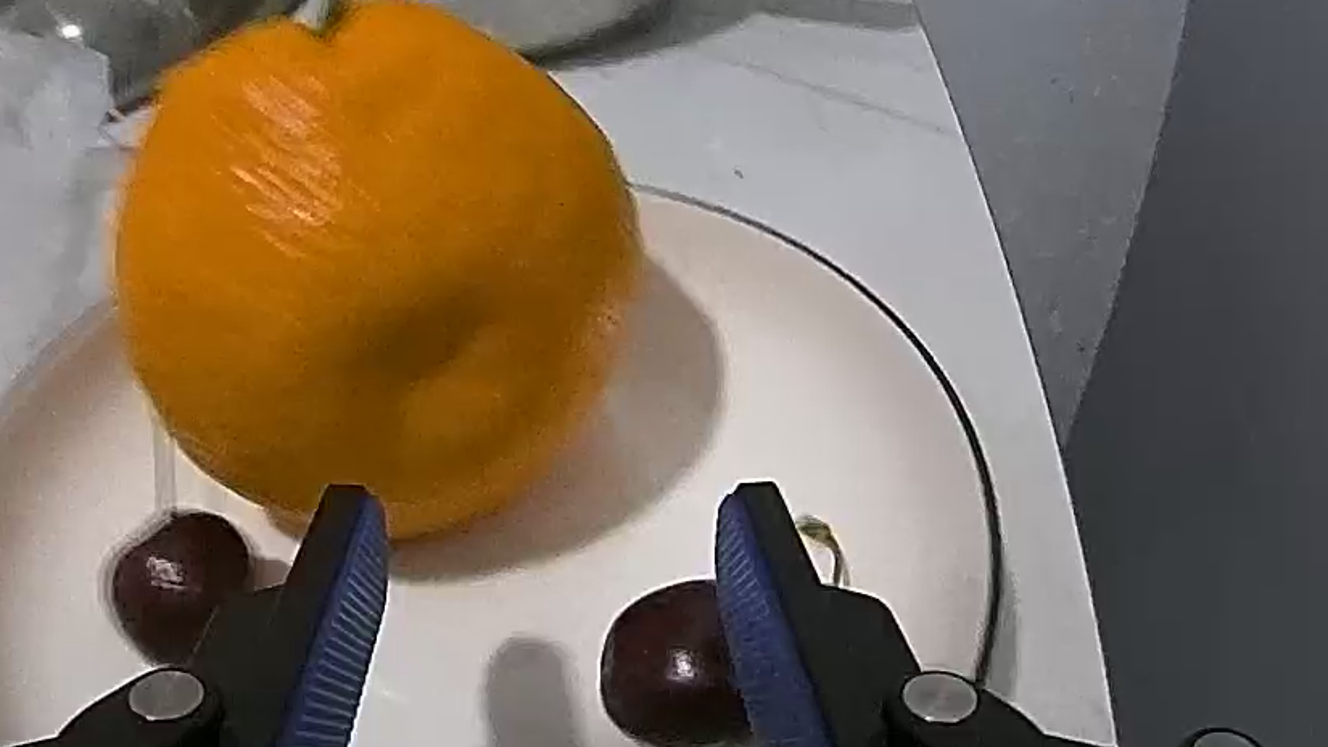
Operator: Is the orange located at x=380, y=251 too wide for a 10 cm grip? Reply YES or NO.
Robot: NO.
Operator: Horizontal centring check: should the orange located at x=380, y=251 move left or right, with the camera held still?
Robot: Right.
